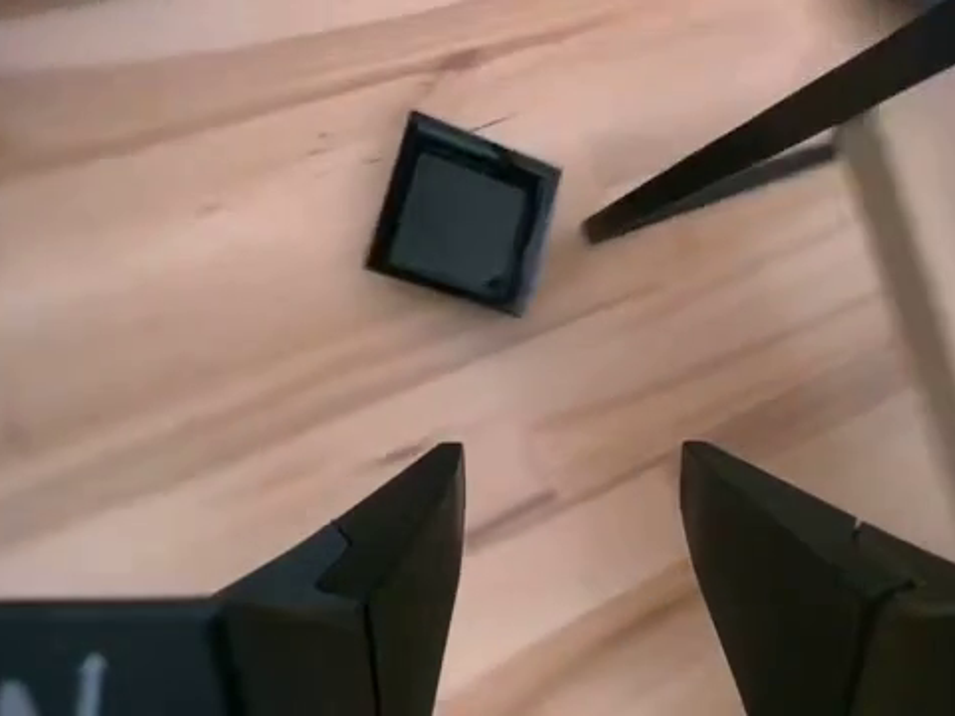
<question>i need the depth for the square plate
I need it in mm. A rough figure will do. Answer in a sentence.</question>
<answer>The square plate appears at a camera distance of 251 millimetres.</answer>
<question>To grasp the square plate, what opening width is needed, in mm? A rough figure will do. Answer in a sentence.</question>
<answer>A grasp on the square plate requires a jaw opening of about 62 millimetres.</answer>
